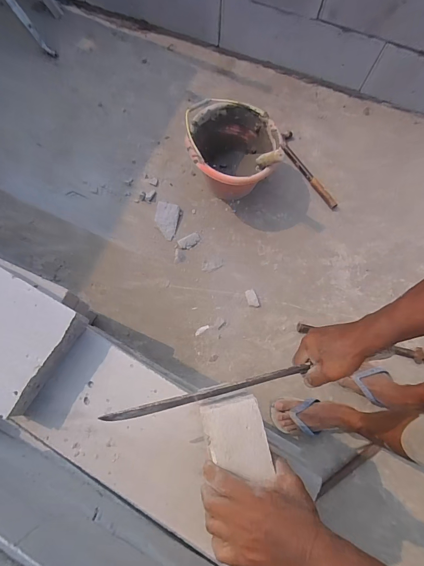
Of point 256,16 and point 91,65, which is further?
point 91,65

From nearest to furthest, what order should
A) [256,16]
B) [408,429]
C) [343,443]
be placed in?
[408,429], [343,443], [256,16]

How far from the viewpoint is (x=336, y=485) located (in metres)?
0.895

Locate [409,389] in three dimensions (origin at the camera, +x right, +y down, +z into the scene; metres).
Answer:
(0.532, 0.287, 0.874)

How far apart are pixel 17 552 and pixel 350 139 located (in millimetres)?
1443

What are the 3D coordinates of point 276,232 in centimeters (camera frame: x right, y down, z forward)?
(22.3, -17.6, 112.5)

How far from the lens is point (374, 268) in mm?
1101

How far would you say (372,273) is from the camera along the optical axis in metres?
1.094

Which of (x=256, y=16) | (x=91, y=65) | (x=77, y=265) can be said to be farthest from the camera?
(x=91, y=65)

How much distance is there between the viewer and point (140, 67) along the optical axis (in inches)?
52.16

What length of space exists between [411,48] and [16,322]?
143.4 cm

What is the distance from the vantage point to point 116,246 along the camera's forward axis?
109.8 cm

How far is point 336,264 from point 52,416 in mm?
923

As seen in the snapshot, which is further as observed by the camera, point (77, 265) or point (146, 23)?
point (146, 23)

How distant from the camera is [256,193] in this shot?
3.760ft

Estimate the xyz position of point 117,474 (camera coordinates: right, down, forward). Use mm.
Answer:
(-161, 326, 555)

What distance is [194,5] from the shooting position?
125.4 centimetres

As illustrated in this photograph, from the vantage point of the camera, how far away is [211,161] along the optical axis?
46.94 inches

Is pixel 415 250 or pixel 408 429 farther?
pixel 415 250

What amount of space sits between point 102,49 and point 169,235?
927 mm

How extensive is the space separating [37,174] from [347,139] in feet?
3.814

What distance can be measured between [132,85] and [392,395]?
1.420 m

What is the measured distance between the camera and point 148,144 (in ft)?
3.989
